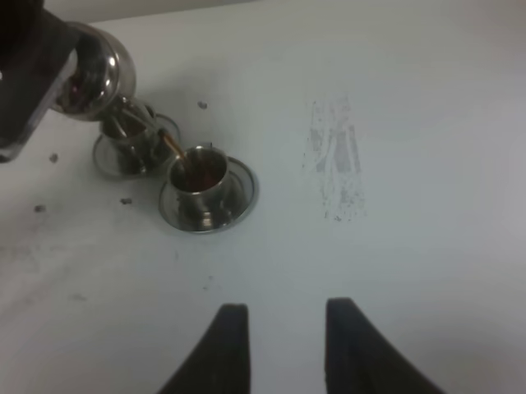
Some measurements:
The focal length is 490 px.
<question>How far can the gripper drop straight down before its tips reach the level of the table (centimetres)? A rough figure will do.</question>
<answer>Approximately 25 cm.</answer>
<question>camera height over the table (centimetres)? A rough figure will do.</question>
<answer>Approximately 36 cm.</answer>
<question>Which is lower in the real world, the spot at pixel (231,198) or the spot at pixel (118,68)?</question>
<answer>The spot at pixel (231,198).</answer>
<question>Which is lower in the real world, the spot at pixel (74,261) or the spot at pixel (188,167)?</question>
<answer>The spot at pixel (74,261).</answer>
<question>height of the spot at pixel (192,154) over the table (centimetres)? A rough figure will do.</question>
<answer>Approximately 4 cm.</answer>
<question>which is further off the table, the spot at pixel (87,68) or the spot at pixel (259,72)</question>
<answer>The spot at pixel (87,68).</answer>
